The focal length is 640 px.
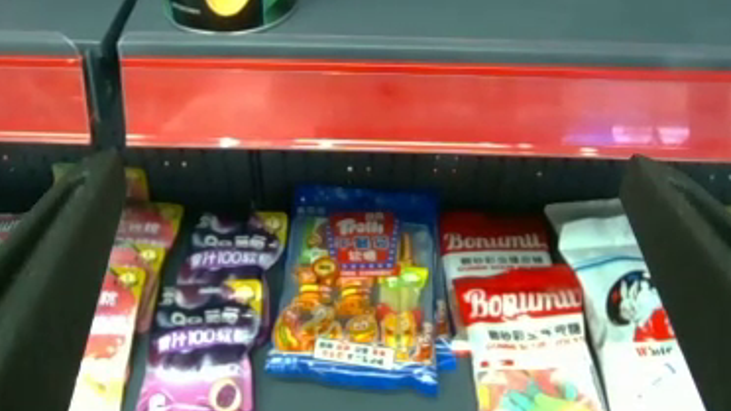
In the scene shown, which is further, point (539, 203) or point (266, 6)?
point (539, 203)

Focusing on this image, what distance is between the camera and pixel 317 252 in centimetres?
66.7

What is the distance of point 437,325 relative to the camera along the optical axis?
63.4 centimetres

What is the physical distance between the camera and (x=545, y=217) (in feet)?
2.40

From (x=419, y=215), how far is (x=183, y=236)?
264mm

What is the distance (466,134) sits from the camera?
288 mm

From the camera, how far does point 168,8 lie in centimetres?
29.2

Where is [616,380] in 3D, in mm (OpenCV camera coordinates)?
(230, 162, 609)

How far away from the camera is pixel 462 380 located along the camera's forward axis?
611mm

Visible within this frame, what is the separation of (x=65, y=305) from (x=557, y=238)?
653 mm

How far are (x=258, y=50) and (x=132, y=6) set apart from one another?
3.37 inches

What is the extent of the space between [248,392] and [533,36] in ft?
1.39

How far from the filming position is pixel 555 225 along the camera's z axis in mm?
694

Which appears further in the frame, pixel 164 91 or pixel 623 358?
pixel 623 358

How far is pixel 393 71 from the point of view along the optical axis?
11.04 inches

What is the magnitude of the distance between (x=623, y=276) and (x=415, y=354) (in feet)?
0.73

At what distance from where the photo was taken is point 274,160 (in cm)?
73.3

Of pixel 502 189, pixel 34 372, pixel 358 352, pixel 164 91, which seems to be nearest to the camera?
pixel 34 372

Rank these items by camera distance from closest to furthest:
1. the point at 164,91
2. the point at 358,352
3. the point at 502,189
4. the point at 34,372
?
the point at 34,372
the point at 164,91
the point at 358,352
the point at 502,189

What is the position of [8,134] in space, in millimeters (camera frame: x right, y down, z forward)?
(-169, -33, 293)

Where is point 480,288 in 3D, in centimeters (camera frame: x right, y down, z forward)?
(11.2, 8.2, 64.4)

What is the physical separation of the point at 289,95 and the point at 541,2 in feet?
0.43
